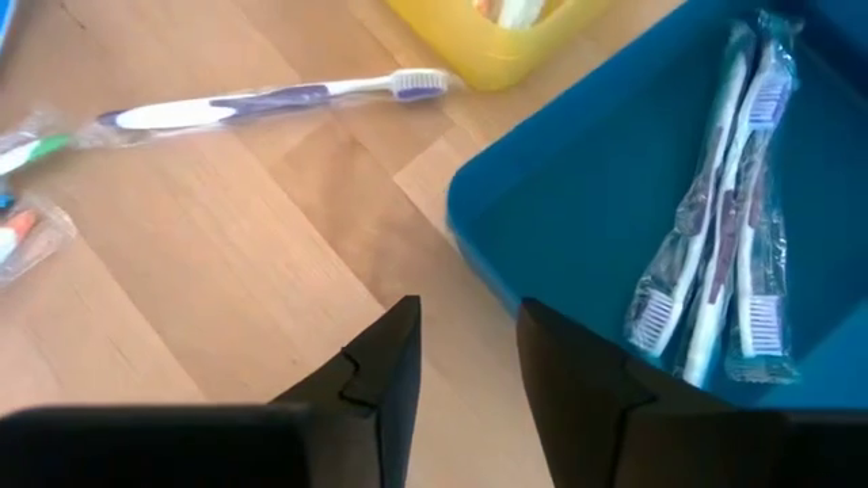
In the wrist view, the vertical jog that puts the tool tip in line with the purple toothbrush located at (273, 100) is 44 millimetres up.
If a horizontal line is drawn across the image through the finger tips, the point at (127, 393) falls below it.
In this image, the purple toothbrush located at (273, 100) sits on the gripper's left.
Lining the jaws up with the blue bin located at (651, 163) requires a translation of 110 millimetres right and 11 millimetres up.
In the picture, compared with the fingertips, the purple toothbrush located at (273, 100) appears higher.
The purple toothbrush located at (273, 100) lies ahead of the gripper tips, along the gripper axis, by 147 millimetres.
